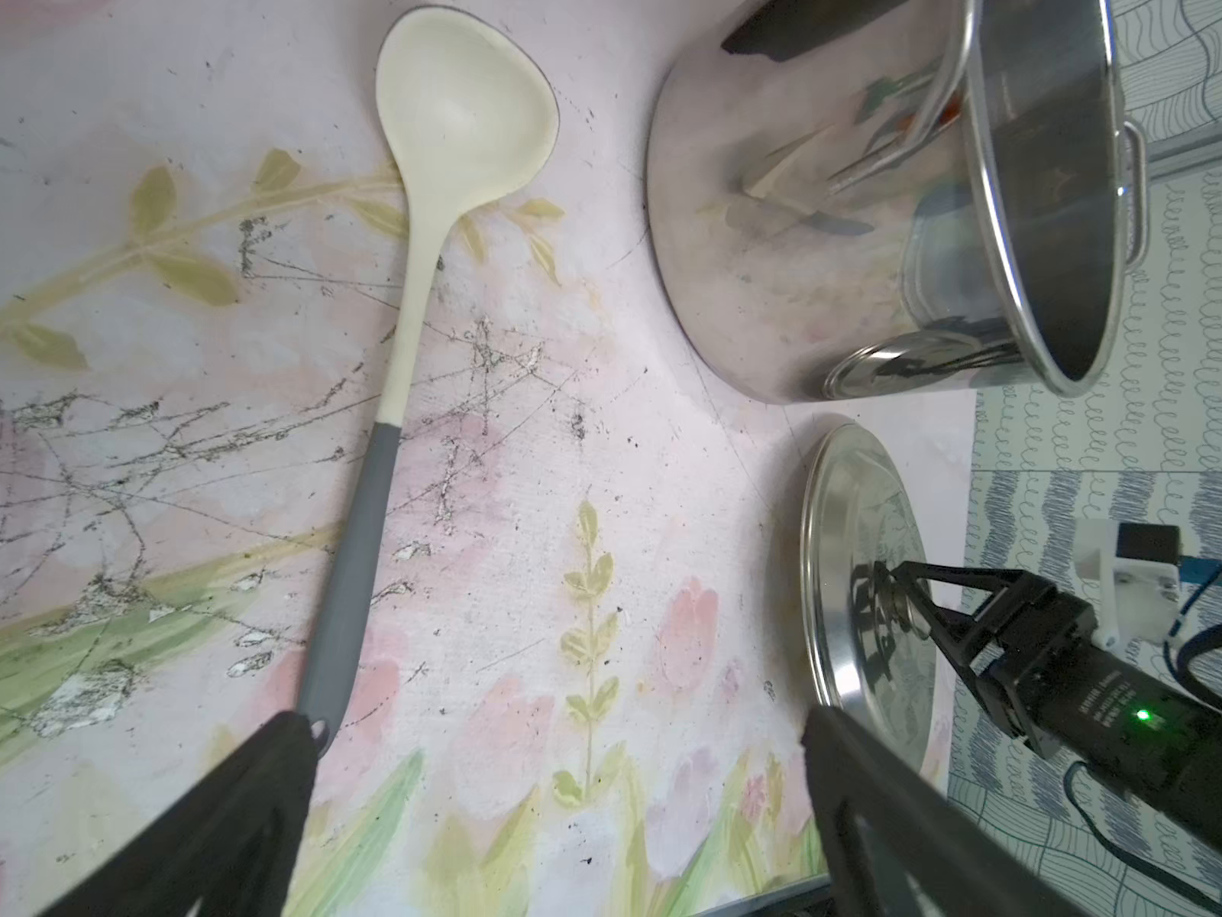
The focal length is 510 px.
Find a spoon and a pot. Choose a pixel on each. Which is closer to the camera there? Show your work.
Spoon: pixel (463, 93), depth ~ 23.3 cm
Pot: pixel (896, 192), depth ~ 20.6 cm
Compare the depths: 20.6 < 23.3
Closer: pot
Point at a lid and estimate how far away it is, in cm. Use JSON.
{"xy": [855, 679], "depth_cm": 35.6}
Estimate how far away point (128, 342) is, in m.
0.183
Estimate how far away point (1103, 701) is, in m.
0.278
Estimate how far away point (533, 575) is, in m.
0.275
